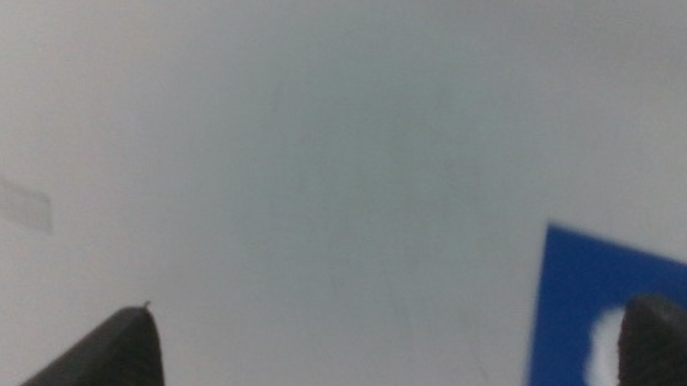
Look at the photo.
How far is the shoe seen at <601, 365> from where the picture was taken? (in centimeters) about 37.1 centimeters
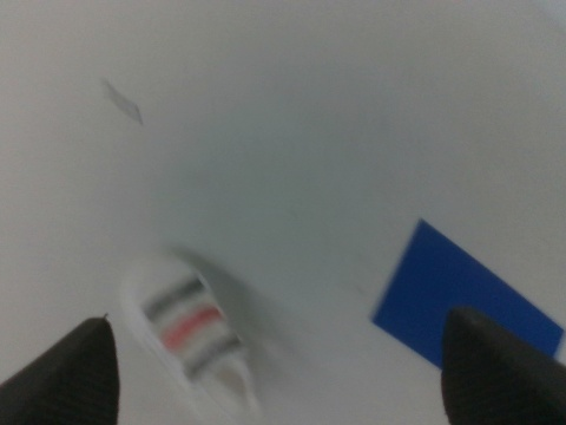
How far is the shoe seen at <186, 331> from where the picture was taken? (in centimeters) about 32.1 centimeters
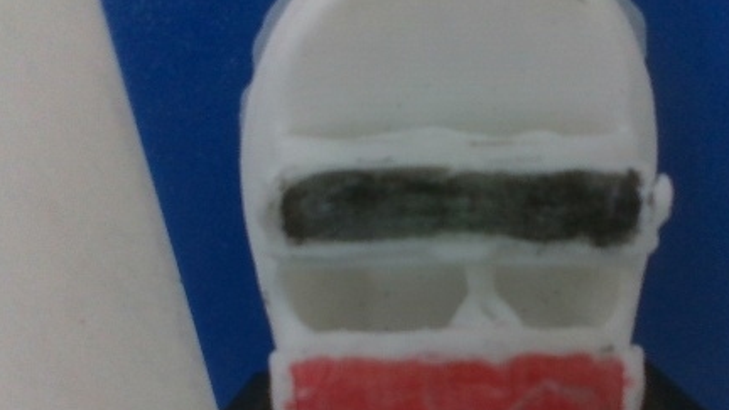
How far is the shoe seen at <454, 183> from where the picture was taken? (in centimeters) about 8.7 centimeters
